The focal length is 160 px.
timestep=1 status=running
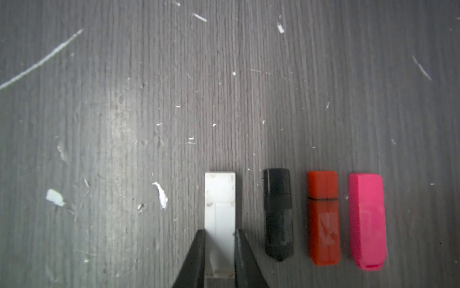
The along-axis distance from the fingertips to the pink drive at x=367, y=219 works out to 0.5 in.
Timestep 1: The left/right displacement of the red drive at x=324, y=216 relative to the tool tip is 2.5 in to the right.
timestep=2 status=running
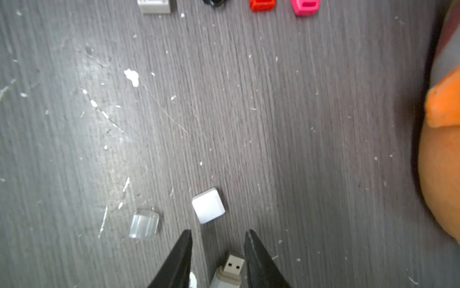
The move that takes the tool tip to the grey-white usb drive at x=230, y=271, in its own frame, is 0.2 in to the right, 1.5 in down and 0.1 in forward.
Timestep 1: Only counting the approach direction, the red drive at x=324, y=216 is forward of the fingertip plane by 0.4 in.
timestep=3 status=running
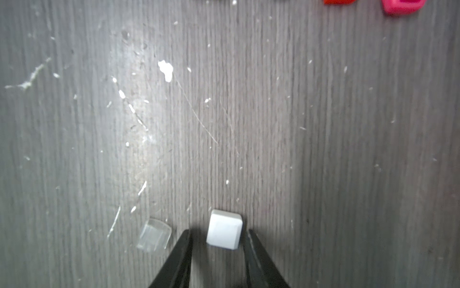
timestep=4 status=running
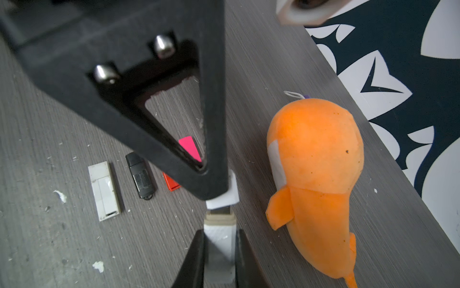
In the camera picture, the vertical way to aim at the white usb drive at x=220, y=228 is up.
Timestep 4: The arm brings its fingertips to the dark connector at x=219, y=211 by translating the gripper 0.1 in to the left, 0.6 in up and 0.1 in forward.
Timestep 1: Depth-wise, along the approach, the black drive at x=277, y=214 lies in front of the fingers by 0.3 in.
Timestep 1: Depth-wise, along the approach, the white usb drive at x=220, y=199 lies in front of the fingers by 0.3 in.
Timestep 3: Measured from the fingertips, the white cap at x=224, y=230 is 0.3 in away.
